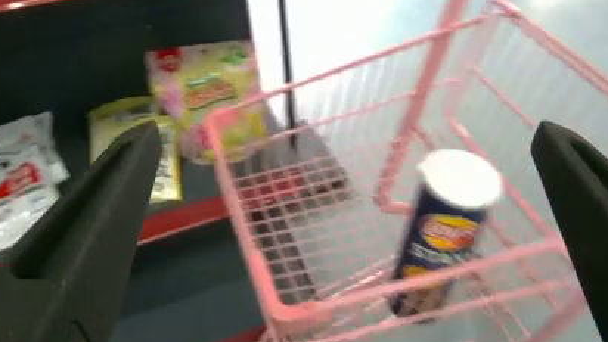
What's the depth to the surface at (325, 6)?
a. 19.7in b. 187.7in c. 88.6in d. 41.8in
c
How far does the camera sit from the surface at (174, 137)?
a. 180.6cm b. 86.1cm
b
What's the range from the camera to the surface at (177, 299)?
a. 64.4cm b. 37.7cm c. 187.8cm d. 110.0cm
d
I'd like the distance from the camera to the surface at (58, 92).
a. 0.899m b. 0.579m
a
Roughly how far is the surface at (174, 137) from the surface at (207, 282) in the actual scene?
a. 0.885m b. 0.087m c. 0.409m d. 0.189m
c
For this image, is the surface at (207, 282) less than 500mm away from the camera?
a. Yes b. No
b
